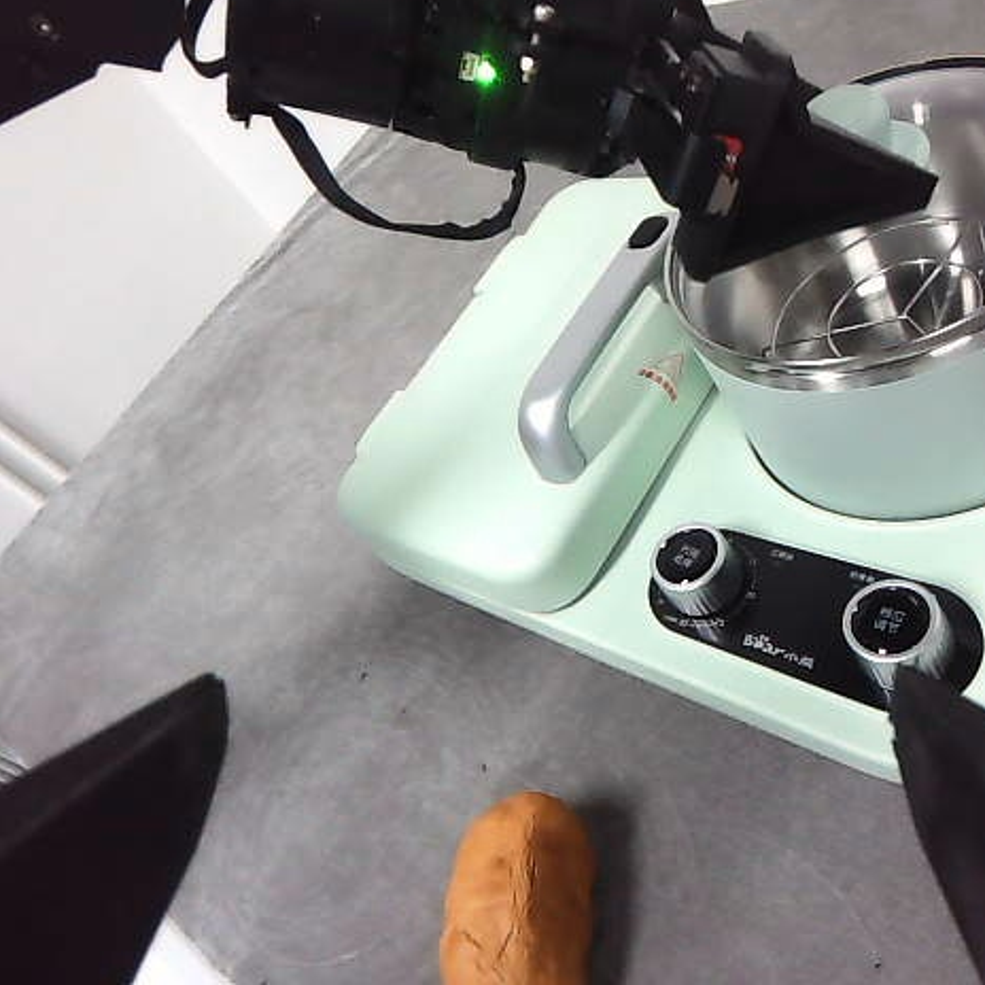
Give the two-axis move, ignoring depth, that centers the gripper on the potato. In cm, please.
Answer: It needs 1.5 cm left and 20.6 cm down.
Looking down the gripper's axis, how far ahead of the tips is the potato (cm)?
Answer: 17.4 cm.
